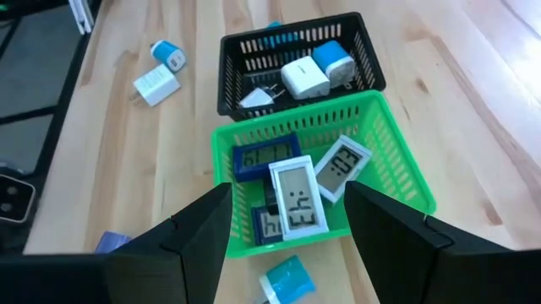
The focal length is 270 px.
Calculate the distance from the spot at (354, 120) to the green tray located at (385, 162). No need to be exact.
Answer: about 49 mm
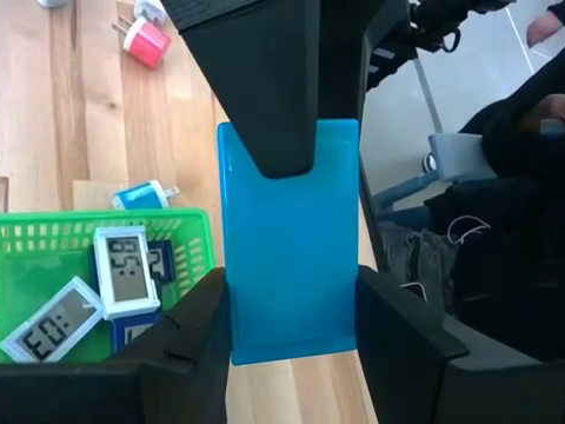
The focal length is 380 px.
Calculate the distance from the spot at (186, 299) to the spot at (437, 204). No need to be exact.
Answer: about 1033 mm
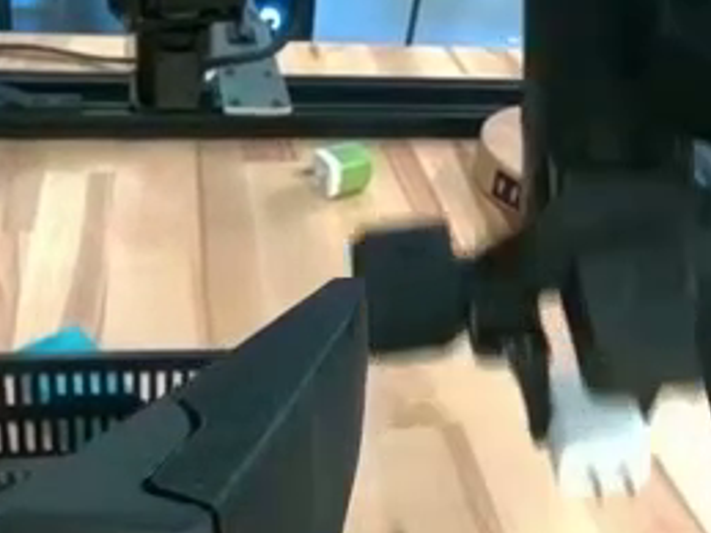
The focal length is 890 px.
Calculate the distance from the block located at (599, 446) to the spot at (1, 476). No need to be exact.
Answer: about 256 mm
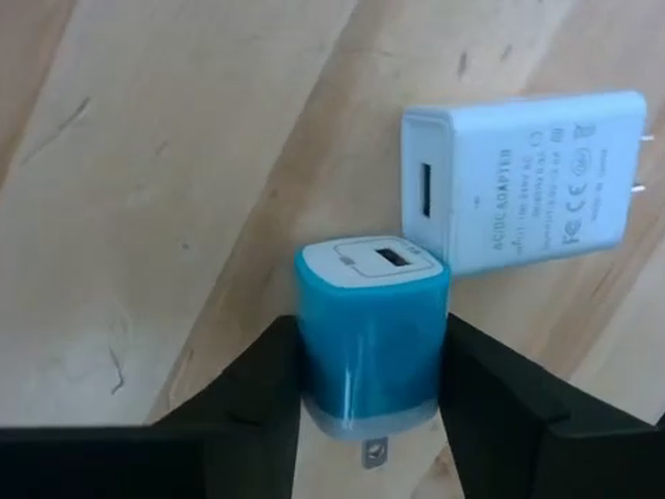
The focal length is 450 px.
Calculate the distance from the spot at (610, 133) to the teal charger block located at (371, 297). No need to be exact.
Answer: about 61 mm
